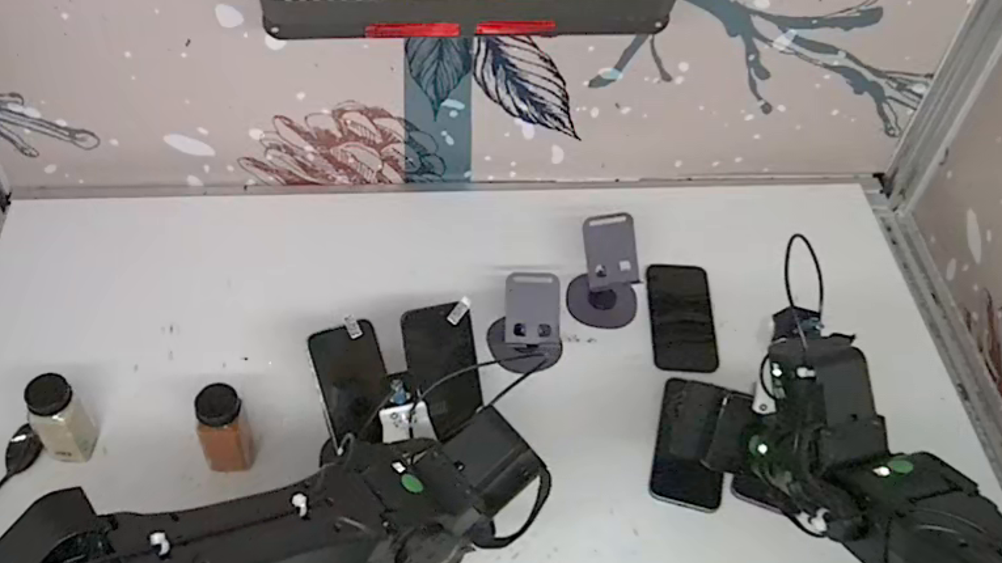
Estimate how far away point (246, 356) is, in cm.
107.3
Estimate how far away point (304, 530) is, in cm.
54.7
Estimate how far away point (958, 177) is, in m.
1.19
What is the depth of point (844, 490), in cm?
63.2
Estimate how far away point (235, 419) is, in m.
0.92
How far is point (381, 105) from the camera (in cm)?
120.1
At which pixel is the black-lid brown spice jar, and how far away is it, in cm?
(219, 406), 90.8 cm
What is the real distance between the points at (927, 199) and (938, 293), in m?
0.14
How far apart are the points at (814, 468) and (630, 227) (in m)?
0.42
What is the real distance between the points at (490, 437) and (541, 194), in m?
0.65
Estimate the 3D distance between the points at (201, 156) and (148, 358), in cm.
29.9
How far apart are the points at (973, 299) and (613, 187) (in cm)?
44.4
